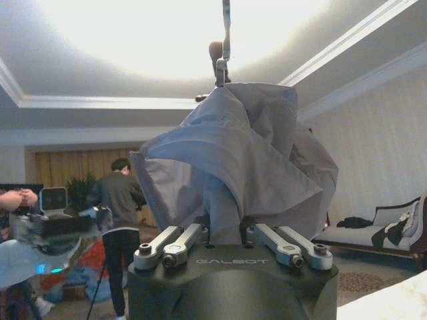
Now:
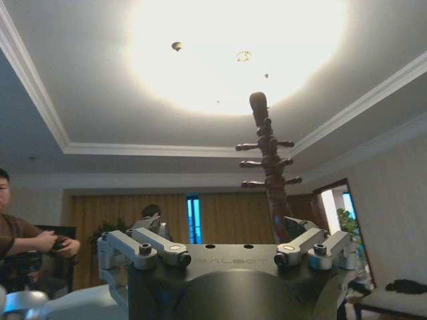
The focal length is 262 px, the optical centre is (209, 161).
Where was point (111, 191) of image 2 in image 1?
[76, 146]
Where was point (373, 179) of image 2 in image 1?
[334, 128]
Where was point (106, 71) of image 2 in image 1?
[53, 12]
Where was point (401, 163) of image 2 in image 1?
[359, 113]
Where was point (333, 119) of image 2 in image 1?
[299, 70]
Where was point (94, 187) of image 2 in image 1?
[58, 142]
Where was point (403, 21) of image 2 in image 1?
out of view
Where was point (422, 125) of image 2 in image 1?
[380, 75]
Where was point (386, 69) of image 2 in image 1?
[351, 17]
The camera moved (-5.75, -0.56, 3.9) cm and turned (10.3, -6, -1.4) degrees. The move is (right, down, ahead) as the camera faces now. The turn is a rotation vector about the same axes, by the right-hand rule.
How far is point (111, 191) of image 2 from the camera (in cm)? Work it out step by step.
Same point in image 1: (76, 146)
Lens distortion: small
Without the rotation = (76, 146) rotated by (-10.3, 6, 1.4) degrees = (108, 190)
Shift in x = 108 - 111 = -3 px, too small to triangulate
Estimated depth ≈ 433.1 cm
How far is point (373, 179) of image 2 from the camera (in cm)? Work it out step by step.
Same point in image 1: (334, 128)
Lens distortion: small
Without the rotation = (334, 128) rotated by (-10.3, 6, 1.4) degrees = (369, 178)
Shift in x = 369 - 373 = -4 px, too small to triangulate
Estimated depth ≈ 405.0 cm
